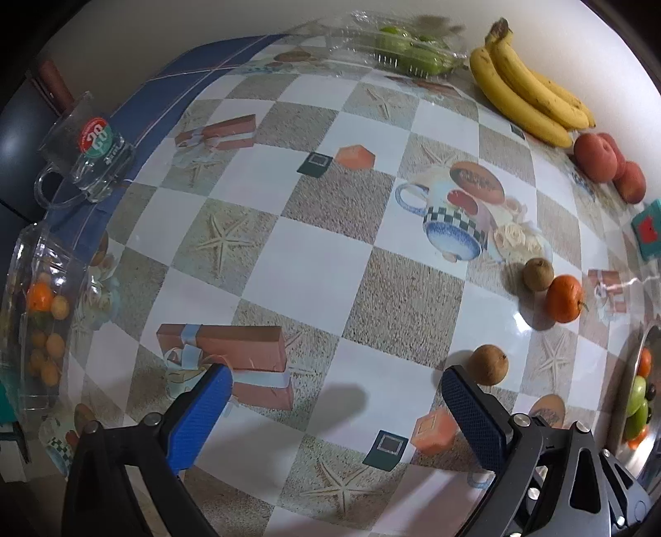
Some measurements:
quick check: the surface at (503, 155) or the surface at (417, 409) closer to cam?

The surface at (417, 409).

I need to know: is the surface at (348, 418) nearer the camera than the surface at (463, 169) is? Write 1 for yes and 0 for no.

1

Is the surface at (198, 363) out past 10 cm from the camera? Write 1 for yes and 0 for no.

1

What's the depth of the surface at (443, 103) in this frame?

Approx. 20.0 cm.

